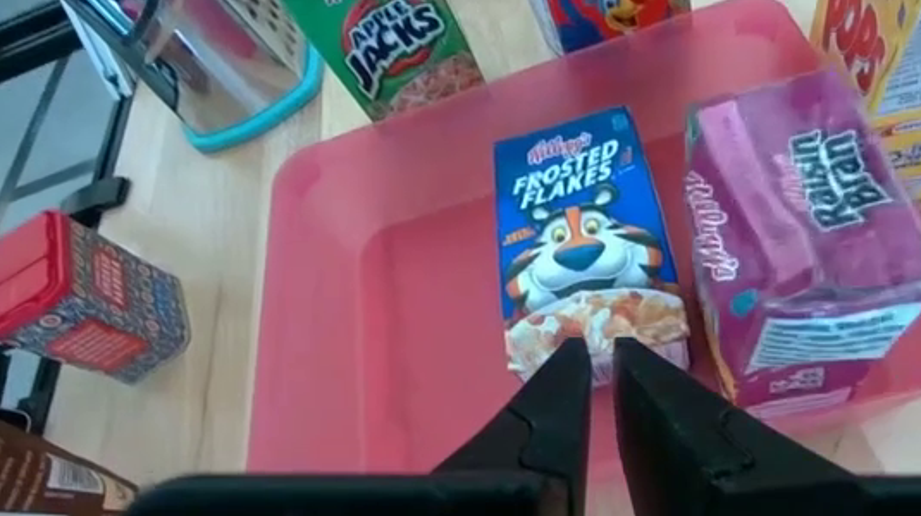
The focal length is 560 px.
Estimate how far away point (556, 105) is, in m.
0.279
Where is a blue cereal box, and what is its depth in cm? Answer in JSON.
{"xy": [582, 234], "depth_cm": 23.9}
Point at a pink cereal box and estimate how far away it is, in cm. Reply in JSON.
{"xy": [808, 253], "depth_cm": 13.0}
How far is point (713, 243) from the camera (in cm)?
14.9
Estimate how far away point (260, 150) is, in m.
0.396
